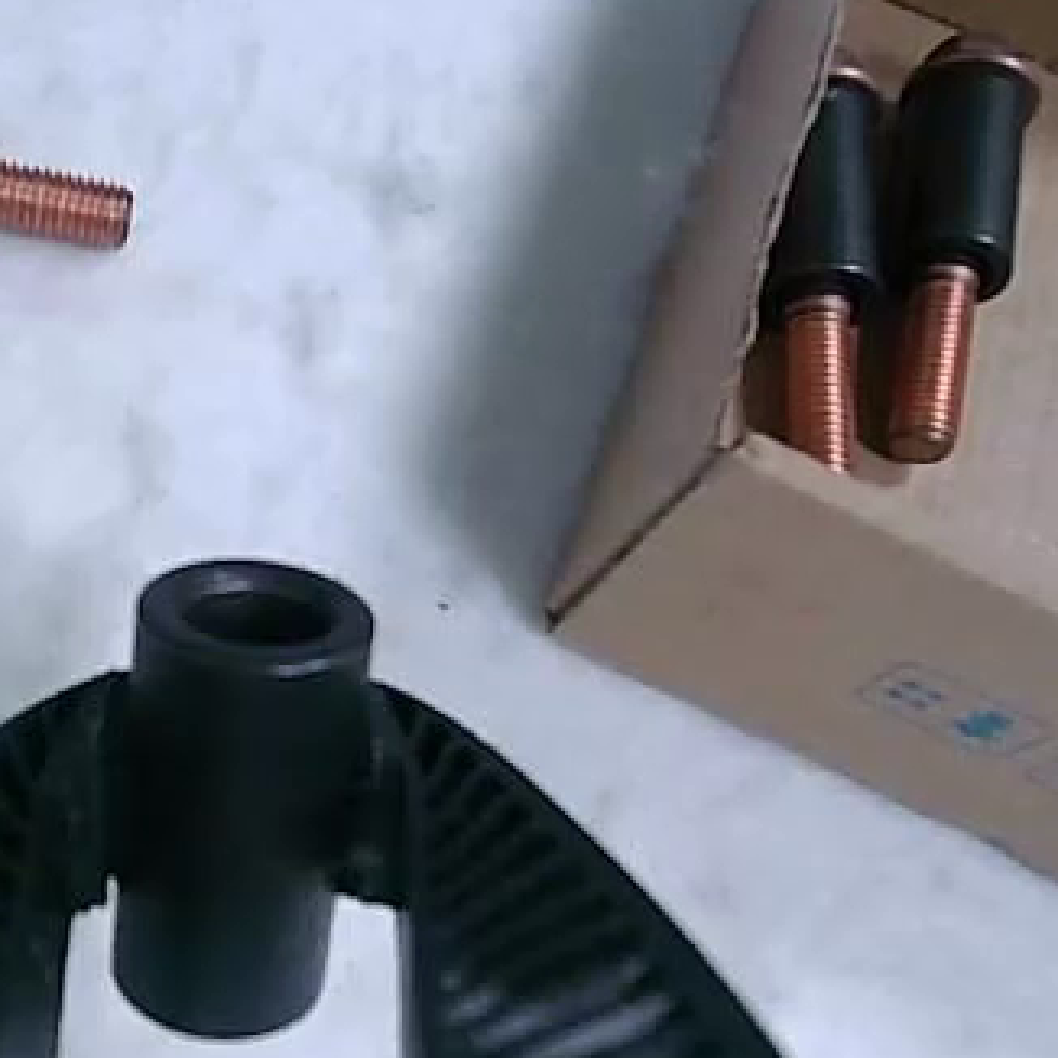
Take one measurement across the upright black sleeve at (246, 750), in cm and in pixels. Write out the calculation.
Physical size ~ 4.1 cm
Endpoints: (216, 1035), (267, 564)
Size in the image = sqrt((267 - 216)**2 + (1035 - 564)**2) = 474 px
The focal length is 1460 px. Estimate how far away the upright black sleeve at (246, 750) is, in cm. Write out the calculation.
Depth = focal length * physical size / size in the image = 1460 * 4.1 / 474 = 12.6 cm
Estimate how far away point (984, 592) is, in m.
0.144
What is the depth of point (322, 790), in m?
0.120
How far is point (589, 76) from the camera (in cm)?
24.2
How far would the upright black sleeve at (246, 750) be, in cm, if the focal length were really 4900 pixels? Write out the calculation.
Depth = focal length * physical size / size in the image = 4900 * 4.1 / 474 = 42.4 cm
